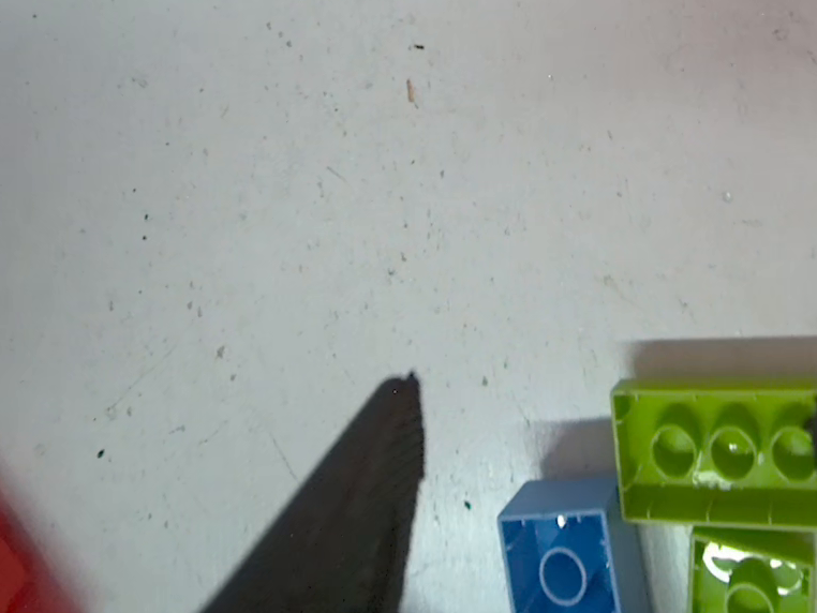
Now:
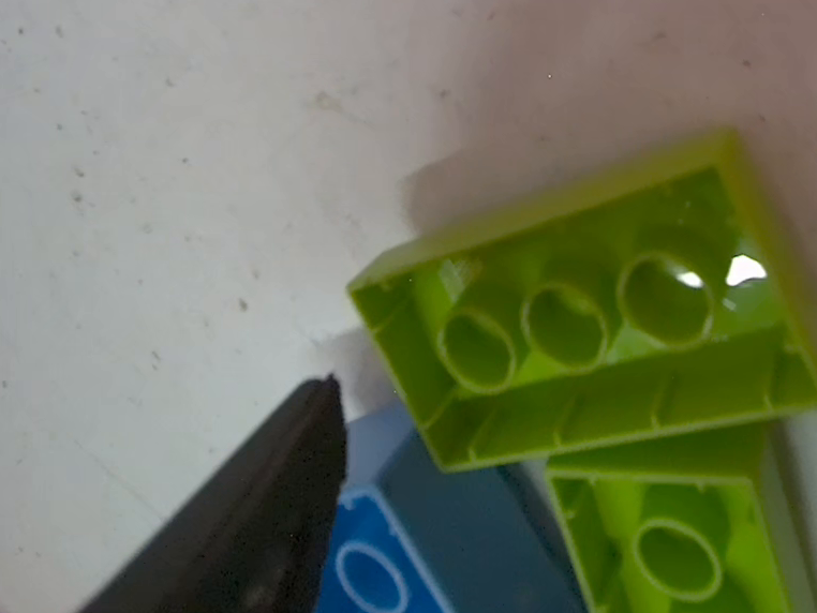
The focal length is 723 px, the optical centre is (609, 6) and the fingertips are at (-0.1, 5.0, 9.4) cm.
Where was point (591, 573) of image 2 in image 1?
[696, 608]
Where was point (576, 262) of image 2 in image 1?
[745, 421]
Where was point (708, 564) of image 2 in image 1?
out of view
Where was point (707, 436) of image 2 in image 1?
[792, 536]
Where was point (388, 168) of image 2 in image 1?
[632, 332]
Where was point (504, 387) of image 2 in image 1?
[684, 480]
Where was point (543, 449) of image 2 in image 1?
[693, 521]
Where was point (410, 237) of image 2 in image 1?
[631, 375]
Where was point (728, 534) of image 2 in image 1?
[784, 600]
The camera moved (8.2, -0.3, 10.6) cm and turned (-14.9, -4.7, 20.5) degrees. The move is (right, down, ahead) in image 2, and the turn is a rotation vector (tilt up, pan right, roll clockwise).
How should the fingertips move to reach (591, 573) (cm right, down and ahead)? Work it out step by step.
Match in image 1: (696, 608)
Lens distortion: small
Corrected for the turn = (696, 608) rotated by (14.9, 4.7, -20.5) degrees = (888, 288)
Shift in x = 888 - 591 = 297 px
Pixels from centre = 888 - 609 = 279 px
Depth = (focal length * move right - pixels from centre * move ahead) / shift = (723 * 8.2 - 279 * 10.6) / 297 = (5928.6 - 2957.4) / 297 = 2971.2 / 297 = 10.0 cm
Right of the camera ≈ -0.2 cm
Down from the camera ≈ 7.4 cm
From the fingertips = (right, down, depth) - fingertips = (-0.2, 7.4, 10.0) - (-0.1, 5.0, 9.4) = (-0.1, 2.4, 0.6) cm
Between the fingers? no
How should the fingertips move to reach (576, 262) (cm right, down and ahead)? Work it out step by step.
Match in image 1: (745, 421)
Lens distortion: small
Corrected for the turn = (745, 421) rotated by (14.9, 4.7, -20.5) degrees = (887, 134)
Shift in x = 887 - 576 = 311 px
Pixels from centre = 887 - 609 = 278 px
Depth = (focal length * move right - pixels from centre * move ahead) / shift = (723 * 8.2 - 278 * 10.6) / 311 = (5928.6 - 2946.8) / 311 = 2981.8 / 311 = 9.6 cm
Right of the camera ≈ -0.4 cm
Down from the camera ≈ 3.2 cm
From the fingertips = (right, down, depth) - fingertips = (-0.4, 3.2, 9.6) - (-0.1, 5.0, 9.4) = (-0.3, -1.8, 0.2) cm
Between the fingers? maybe
